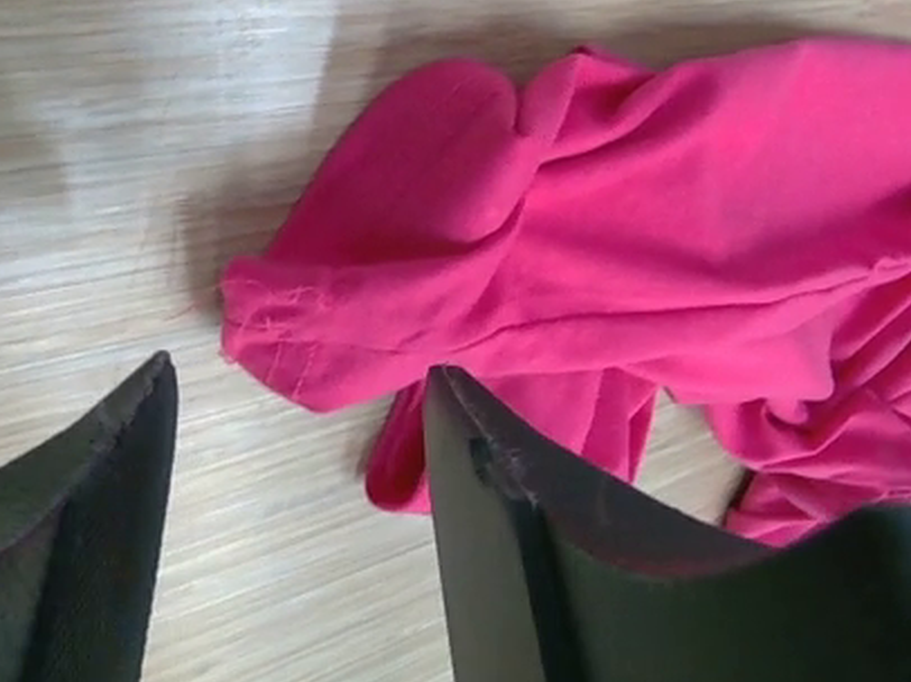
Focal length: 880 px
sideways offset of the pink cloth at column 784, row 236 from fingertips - right by 15 cm
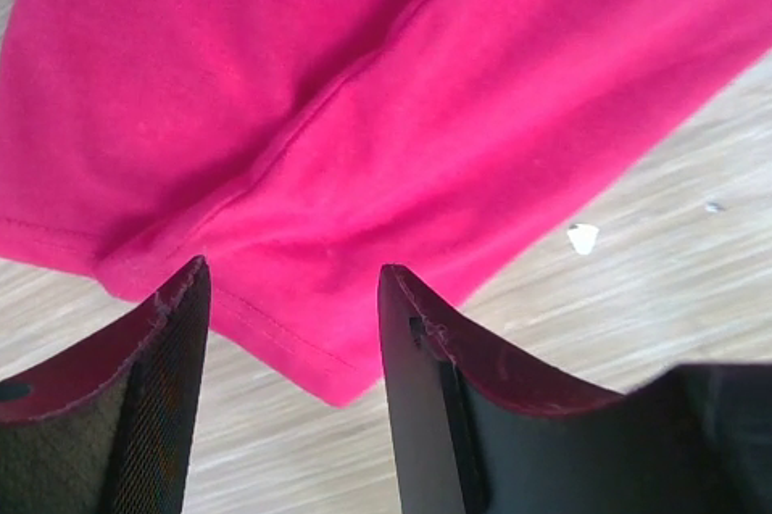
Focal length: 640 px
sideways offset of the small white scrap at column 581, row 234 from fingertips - right by 10 cm
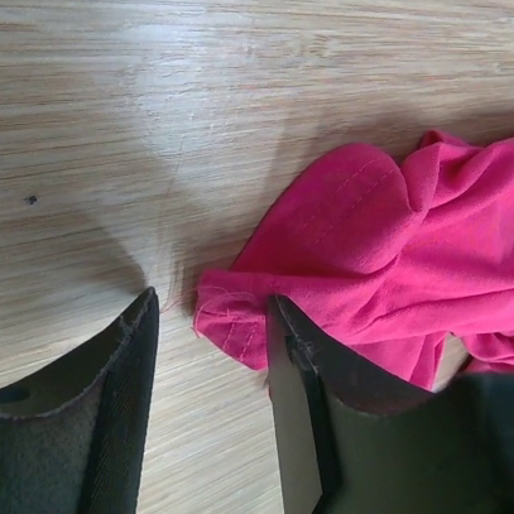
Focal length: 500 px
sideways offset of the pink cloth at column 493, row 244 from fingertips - right by 12 cm
